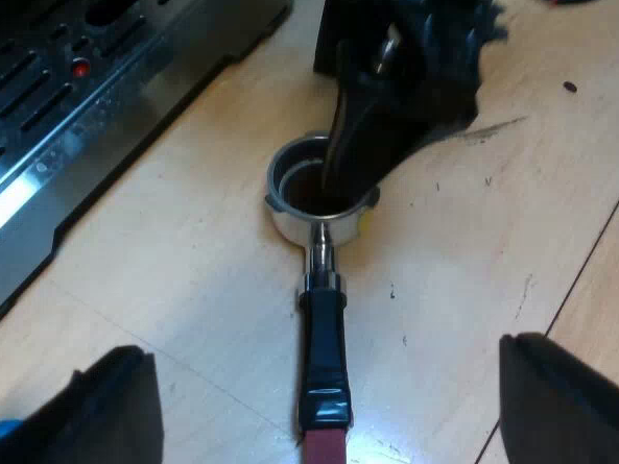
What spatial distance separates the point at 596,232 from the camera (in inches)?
14.89

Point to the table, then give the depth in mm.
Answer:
(182,294), 349 mm

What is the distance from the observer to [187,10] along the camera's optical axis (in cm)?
37.3

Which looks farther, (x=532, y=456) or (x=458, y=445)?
(x=458, y=445)

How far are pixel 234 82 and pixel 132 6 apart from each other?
0.254 ft

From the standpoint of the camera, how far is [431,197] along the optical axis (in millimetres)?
384

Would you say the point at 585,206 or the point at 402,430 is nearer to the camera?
the point at 402,430

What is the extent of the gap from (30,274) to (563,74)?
0.358 m

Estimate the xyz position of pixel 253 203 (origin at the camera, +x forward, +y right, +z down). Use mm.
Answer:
(377, -34, -17)

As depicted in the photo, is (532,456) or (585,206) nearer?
(532,456)

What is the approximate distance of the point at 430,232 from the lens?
37.3 centimetres

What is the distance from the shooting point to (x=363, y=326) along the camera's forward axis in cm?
34.5

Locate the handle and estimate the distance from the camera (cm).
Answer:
[325,345], 31.4 cm

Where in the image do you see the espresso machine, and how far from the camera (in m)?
[67,94], 0.344 m

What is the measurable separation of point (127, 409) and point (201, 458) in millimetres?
226

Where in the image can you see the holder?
(323, 204)

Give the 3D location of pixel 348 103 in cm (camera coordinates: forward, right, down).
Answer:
(23.8, 1.4, -4.8)

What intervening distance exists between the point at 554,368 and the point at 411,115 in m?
0.140

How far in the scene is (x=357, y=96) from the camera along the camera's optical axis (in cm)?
23.3

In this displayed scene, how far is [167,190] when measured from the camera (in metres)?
0.379

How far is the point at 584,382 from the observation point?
9.5cm
